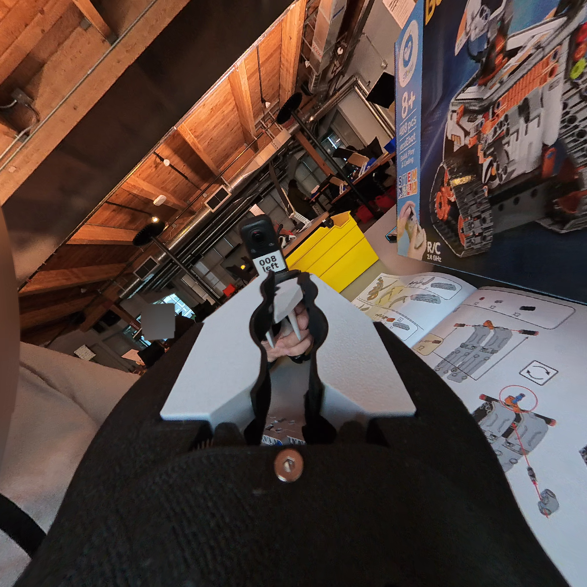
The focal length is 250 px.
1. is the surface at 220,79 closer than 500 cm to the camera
Yes
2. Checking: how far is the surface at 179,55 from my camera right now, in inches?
Depth: 93.9 in.
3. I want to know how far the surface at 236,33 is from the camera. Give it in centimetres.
Maybe 239.1 cm.
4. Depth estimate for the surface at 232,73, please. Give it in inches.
Approximately 155.7 in.
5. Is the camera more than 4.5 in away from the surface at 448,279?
Yes
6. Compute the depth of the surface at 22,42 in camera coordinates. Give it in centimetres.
The surface at 22,42 sits about 205.3 cm away.
